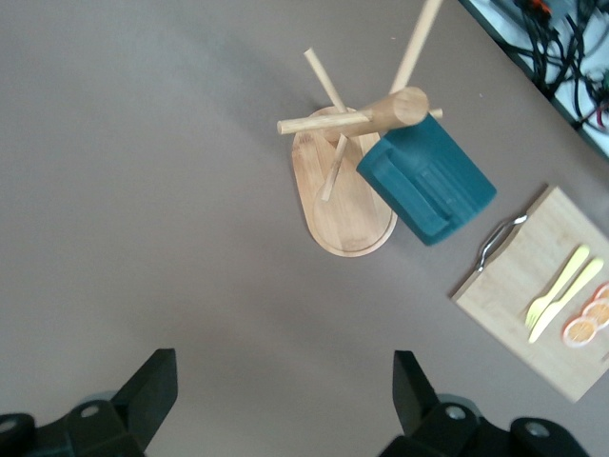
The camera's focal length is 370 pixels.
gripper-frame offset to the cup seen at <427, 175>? right: 0.104 meters, up: 0.095 meters and forward: 0.131 meters
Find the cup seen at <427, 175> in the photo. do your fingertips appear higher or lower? lower
